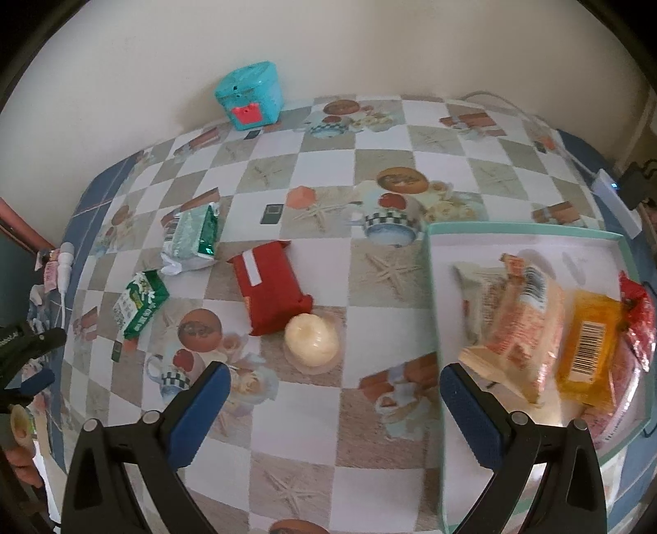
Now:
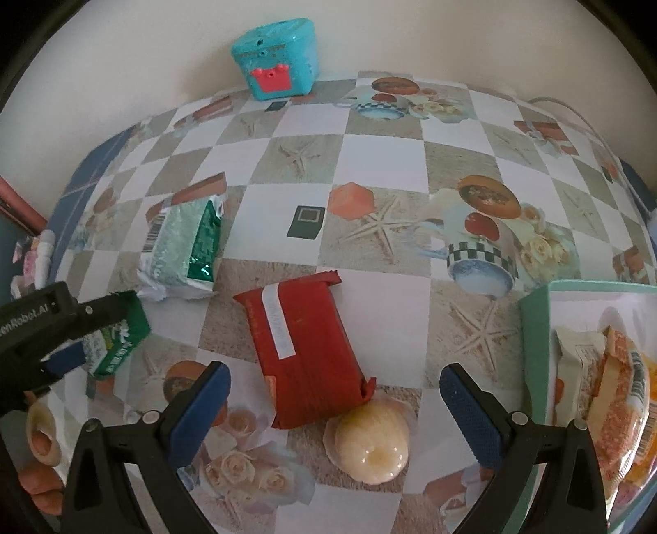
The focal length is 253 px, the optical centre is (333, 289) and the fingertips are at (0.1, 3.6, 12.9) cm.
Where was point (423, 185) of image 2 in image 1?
[350, 180]
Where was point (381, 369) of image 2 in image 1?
[319, 296]
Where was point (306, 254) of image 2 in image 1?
[272, 233]
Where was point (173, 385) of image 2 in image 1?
[185, 328]
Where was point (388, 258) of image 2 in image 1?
[322, 229]
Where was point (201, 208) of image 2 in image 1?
[204, 210]
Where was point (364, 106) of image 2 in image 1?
[315, 128]
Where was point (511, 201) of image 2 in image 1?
[421, 180]
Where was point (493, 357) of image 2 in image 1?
[401, 284]
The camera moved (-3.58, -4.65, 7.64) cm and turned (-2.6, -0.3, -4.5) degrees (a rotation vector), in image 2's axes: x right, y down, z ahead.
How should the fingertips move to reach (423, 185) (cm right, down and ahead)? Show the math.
In image 1: (350, 180)
Lens distortion: too large to triangulate
Estimated depth ≈ 15.9 cm
Right of the camera ≈ 6.3 cm
Down from the camera ≈ -7.3 cm
Offset = (right, down, depth) − fingertips = (6.3, -7.3, 15.9) − (0.1, 3.6, 12.9) = (6.2, -10.9, 3.0) cm
Between the fingers? no
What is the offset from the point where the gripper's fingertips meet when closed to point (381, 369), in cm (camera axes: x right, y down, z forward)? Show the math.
In image 1: (319, 296)
Lens distortion: small
Without the rotation = (319, 296) rotated by (2.6, 0.3, 4.5) degrees = (320, 283)
Disparity in y = 283 − 369 = -86 px
Pixels from centre = 283 − 289 = -6 px
Depth = (focal length × move down − pixels from centre × move ahead) ÷ disparity = (253 × (-4.65) − (-6) × 7.64) ÷ (-86) = (-1176.45 − (-45.84)) ÷ (-86) = -1130.61 ÷ (-86) = 13.1 cm
Right of the camera ≈ 2.6 cm
Down from the camera ≈ 4.4 cm
Offset = (right, down, depth) − fingertips = (2.6, 4.4, 13.1) − (0.1, 3.6, 12.9) = (2.5, 0.8, 0.2) cm
Between the fingers? maybe
